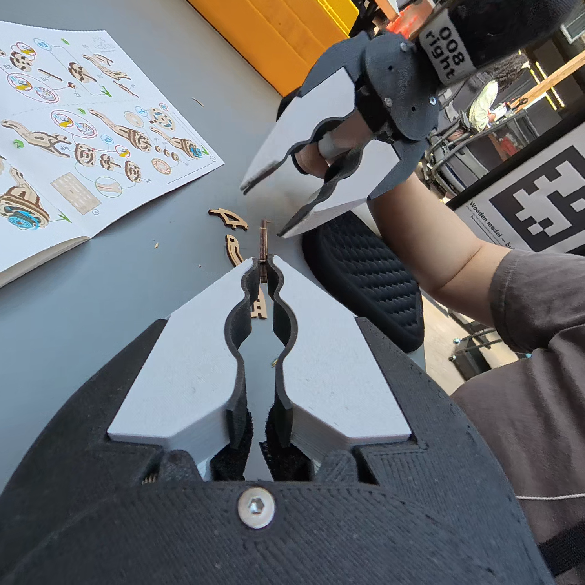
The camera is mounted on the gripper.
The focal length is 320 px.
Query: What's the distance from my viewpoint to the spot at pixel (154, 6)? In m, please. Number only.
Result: 0.312
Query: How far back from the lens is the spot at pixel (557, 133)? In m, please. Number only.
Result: 0.624
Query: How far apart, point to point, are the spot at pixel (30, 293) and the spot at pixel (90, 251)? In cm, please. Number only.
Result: 3.8
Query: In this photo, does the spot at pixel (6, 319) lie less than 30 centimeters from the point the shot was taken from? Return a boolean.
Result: true
